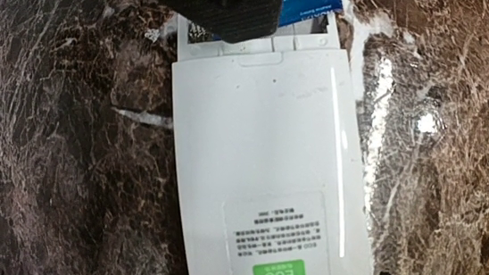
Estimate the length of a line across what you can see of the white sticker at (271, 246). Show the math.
True span ≈ 2.8 cm
Endpoints: (228, 251), (327, 240)
Span in the image = sqrt((327 - 228)^2 + (251 - 240)^2) = 100 px
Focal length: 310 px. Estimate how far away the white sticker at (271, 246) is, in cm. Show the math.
Depth = focal length * true span / span in the image = 310 * 2.8 / 100 = 8.7 cm
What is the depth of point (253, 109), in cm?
8.6
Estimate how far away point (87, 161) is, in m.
0.10
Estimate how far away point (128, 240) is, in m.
0.10
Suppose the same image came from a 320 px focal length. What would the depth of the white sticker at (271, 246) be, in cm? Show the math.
Depth = focal length * true span / span in the image = 320 * 2.8 / 100 = 9.0 cm
